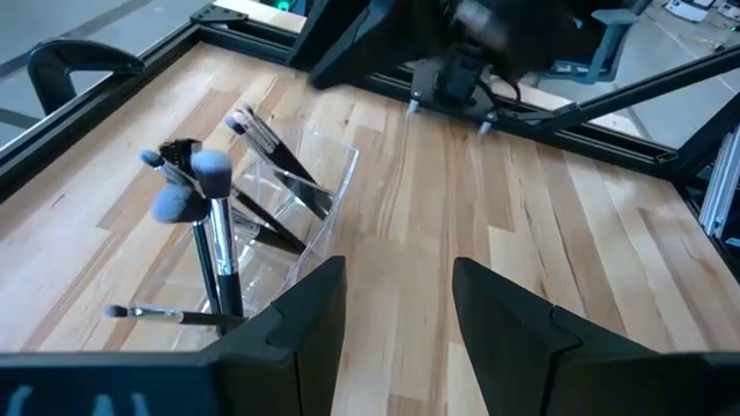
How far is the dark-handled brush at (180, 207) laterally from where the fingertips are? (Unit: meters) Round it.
Left by 0.11 m.
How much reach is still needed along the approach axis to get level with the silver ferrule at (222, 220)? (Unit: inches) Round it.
Roughly 4 in.
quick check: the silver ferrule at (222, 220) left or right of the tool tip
Left.
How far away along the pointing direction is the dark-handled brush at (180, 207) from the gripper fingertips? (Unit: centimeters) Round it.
Roughly 8 cm.
